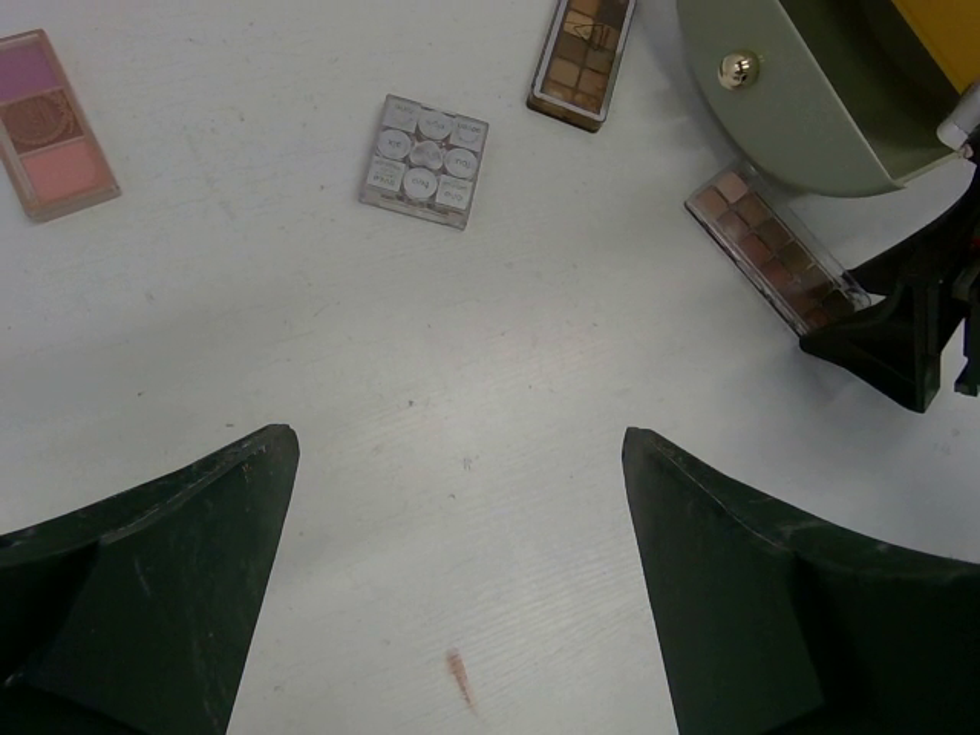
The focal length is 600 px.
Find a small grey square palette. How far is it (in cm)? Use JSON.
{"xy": [426, 156], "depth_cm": 35.7}
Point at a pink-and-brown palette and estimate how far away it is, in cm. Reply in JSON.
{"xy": [52, 156], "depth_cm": 31.8}
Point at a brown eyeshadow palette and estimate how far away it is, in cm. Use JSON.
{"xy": [798, 276], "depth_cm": 39.5}
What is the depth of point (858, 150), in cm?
31.9
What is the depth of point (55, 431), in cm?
29.4
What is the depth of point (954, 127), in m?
0.246
